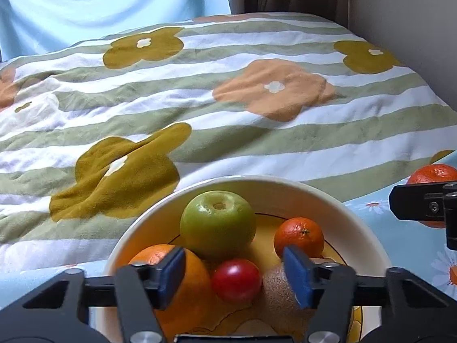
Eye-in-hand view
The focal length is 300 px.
> If y grows downward from the top of the photo, does the cherry tomato @ <236, 280> have a smaller y than the green apple @ <218, 222>?
No
> Once the picture is rotated 180 degrees, which would have the smaller top-origin y pixel value, the cherry tomato @ <236, 280> or the green apple @ <218, 222>?
The cherry tomato
